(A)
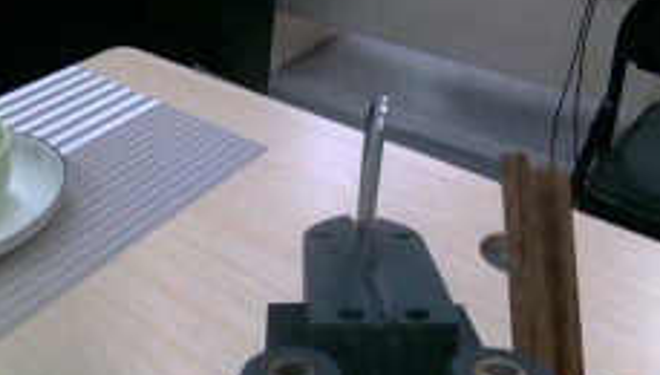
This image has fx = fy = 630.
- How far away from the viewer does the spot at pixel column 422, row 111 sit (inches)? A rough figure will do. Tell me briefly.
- 80 inches.
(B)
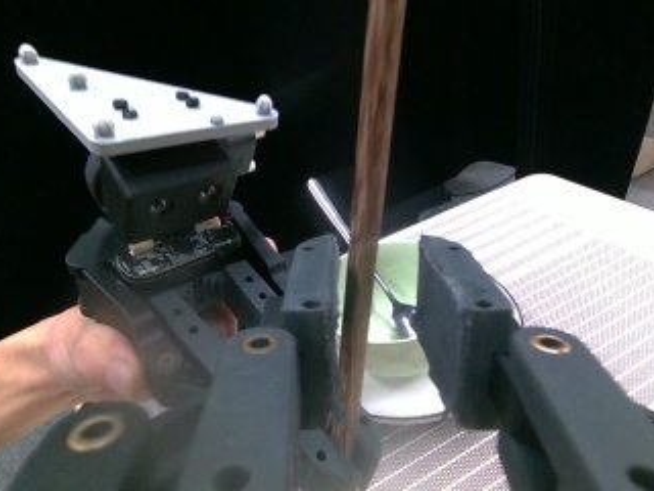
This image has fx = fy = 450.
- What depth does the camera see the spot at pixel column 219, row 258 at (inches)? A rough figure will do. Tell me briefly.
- About 7 inches from the camera.
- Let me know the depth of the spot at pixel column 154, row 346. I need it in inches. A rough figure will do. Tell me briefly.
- I'd say 6 inches.
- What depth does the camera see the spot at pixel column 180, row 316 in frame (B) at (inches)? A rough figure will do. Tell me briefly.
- 6 inches.
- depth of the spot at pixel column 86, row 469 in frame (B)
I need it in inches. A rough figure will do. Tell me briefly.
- It's 2 inches away.
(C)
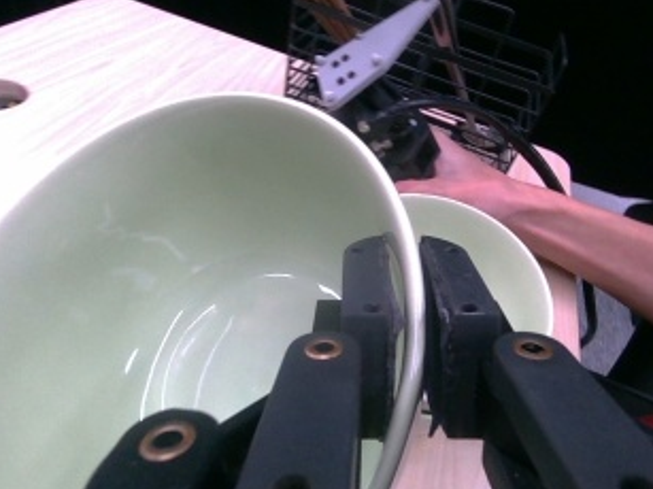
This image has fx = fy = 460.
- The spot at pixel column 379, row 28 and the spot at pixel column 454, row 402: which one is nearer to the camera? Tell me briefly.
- The spot at pixel column 454, row 402 is nearer the lens.
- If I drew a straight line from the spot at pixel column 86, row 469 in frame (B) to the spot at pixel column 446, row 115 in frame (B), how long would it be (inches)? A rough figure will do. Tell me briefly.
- The distance is about 67 inches.
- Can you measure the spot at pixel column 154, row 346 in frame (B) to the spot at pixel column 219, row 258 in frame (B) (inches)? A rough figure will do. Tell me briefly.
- The distance is about 2 inches.
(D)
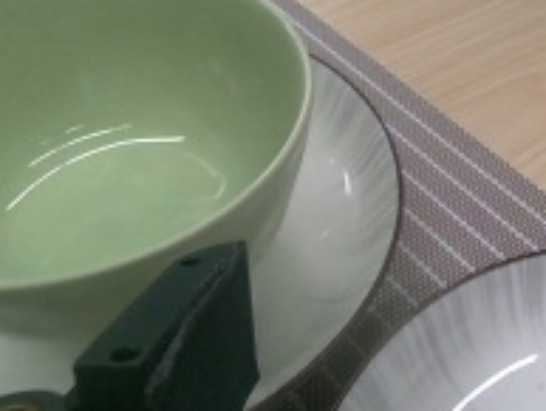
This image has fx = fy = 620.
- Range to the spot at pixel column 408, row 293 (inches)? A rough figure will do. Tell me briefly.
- Estimated at 8 inches.
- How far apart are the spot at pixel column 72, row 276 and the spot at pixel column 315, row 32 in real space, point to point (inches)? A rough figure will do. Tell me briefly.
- Roughly 8 inches.
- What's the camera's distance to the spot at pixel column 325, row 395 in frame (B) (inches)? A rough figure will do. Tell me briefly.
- I'd estimate 3 inches.
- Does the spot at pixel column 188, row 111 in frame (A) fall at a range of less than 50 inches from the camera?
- yep
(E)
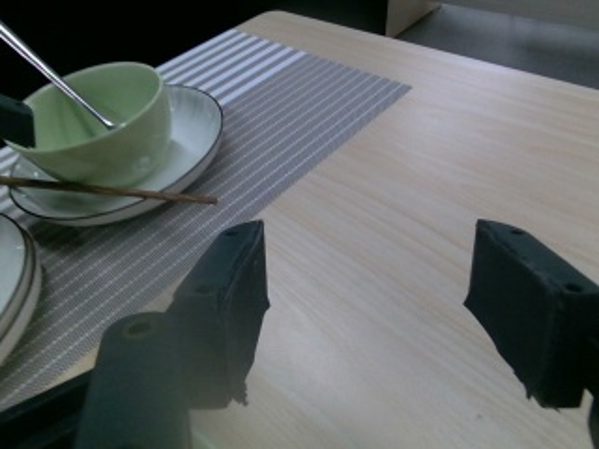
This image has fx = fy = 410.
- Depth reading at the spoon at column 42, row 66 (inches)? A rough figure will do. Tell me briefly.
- It's 14 inches away.
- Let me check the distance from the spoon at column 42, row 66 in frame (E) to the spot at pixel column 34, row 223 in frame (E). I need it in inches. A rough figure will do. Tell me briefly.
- It's about 5 inches.
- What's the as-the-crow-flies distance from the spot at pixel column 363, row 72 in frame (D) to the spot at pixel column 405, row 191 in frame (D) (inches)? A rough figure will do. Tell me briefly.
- That's roughly 3 inches.
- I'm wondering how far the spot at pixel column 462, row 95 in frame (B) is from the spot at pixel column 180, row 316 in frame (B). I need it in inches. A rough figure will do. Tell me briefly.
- ~65 inches
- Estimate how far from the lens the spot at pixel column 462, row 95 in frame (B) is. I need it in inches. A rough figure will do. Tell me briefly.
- Approximately 63 inches.
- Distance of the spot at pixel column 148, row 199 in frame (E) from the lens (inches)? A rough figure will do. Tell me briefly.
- 12 inches.
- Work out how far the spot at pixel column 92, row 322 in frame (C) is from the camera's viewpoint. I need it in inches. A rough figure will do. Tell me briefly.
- About 6 inches.
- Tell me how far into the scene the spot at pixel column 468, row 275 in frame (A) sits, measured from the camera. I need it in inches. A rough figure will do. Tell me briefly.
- Roughly 19 inches.
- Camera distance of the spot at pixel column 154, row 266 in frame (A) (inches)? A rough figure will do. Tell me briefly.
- Estimated at 19 inches.
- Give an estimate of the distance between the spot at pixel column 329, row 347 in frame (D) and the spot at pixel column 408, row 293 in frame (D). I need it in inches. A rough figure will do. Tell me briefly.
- I get 2 inches.
